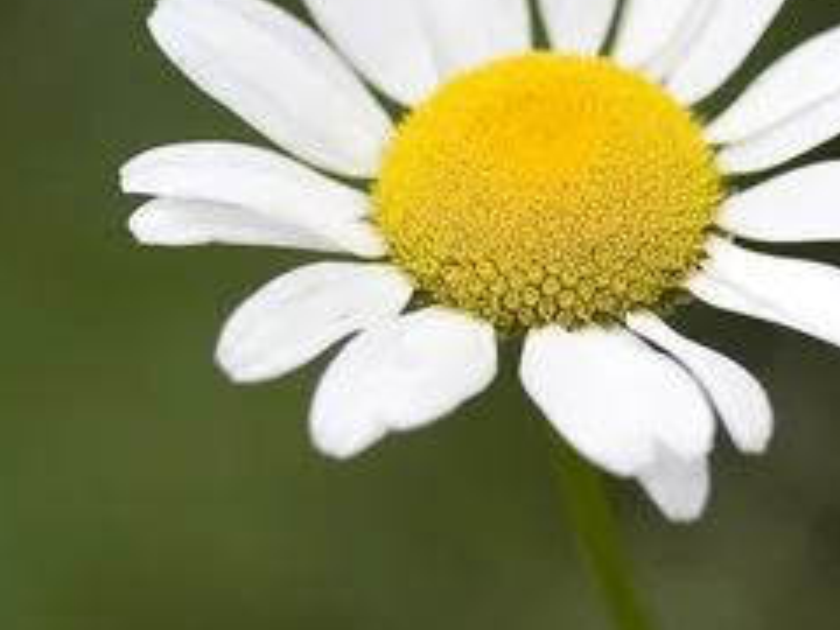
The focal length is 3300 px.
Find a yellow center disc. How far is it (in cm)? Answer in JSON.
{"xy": [547, 194], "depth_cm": 15.2}
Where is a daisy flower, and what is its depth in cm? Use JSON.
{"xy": [540, 152], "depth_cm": 15.3}
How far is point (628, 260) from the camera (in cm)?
15.3
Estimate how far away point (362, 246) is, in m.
0.155
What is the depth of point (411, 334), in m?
0.147
